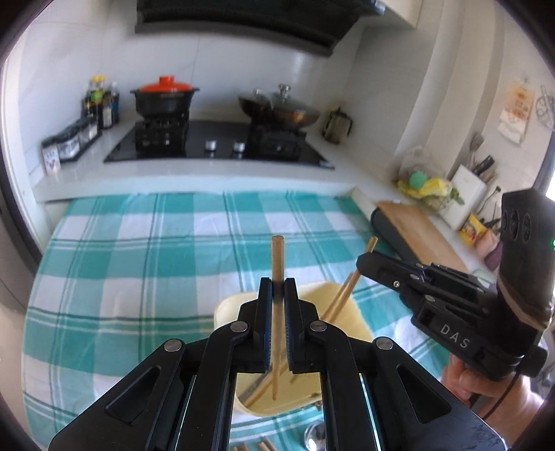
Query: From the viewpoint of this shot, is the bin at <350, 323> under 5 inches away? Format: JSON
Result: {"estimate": false}
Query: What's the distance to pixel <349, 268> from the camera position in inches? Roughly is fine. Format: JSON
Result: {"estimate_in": 18}
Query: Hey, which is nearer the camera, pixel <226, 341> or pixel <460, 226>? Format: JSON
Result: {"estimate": "pixel <226, 341>"}
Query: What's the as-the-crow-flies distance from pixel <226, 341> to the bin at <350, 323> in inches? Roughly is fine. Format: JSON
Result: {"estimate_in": 8}
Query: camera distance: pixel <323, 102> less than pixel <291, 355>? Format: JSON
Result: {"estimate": false}
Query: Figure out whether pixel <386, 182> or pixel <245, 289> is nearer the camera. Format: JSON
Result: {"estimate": "pixel <245, 289>"}
